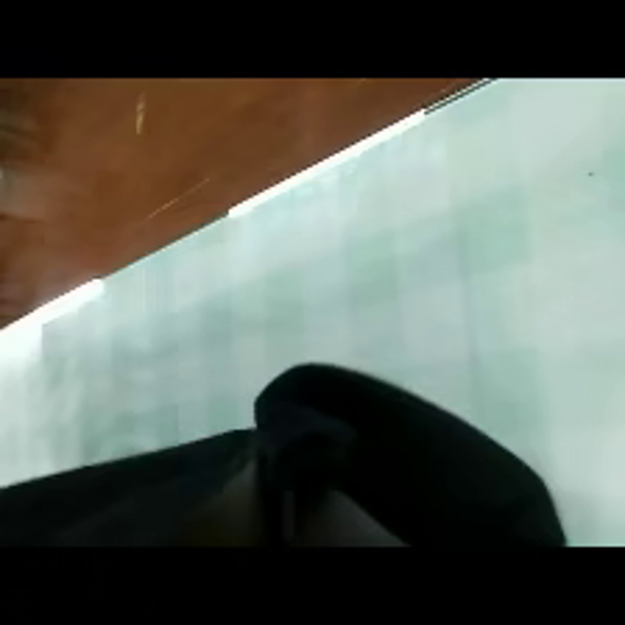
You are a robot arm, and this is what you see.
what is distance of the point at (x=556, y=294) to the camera Maybe 28.5 centimetres.
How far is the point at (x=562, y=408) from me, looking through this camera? 28.1 centimetres, roughly.
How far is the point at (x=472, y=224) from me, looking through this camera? It's 31.9 centimetres away.
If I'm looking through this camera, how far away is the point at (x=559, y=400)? 28.2 centimetres.
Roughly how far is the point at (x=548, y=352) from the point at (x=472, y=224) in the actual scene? About 7.6 centimetres, straight-line.
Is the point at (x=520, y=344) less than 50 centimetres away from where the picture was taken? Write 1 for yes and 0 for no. 1
